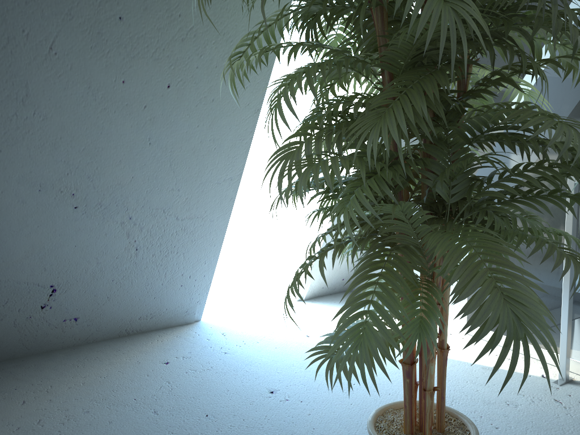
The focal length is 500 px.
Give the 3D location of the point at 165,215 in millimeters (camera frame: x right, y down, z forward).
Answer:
(-566, -9, 2275)

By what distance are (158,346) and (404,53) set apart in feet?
6.76

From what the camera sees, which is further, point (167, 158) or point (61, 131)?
point (167, 158)

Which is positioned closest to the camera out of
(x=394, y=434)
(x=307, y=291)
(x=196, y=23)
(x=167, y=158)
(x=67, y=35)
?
(x=394, y=434)

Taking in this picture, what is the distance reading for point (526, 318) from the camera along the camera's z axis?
2.56 ft

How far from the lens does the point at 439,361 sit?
1.28m

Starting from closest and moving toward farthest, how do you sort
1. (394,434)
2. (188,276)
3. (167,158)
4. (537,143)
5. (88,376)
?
(537,143) → (394,434) → (167,158) → (88,376) → (188,276)

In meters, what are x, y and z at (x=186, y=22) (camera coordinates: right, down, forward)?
(-0.35, -0.66, 1.70)

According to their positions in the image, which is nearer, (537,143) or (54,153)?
(537,143)

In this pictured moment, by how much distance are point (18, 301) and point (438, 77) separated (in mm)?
2055

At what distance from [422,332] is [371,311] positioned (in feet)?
0.41

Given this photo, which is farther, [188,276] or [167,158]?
[188,276]

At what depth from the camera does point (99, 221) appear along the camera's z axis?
2132mm

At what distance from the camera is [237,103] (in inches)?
79.7

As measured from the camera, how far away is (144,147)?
77.7 inches

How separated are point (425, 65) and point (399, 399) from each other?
138 centimetres

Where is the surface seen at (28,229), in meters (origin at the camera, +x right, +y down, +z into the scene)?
(-1.04, 0.05, 2.00)

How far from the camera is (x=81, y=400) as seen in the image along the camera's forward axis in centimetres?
205

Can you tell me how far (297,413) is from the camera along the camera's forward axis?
1.90 metres

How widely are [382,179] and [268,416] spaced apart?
3.90 feet

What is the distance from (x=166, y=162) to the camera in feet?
6.81

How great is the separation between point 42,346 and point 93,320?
0.27 m

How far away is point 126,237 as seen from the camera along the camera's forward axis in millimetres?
2264
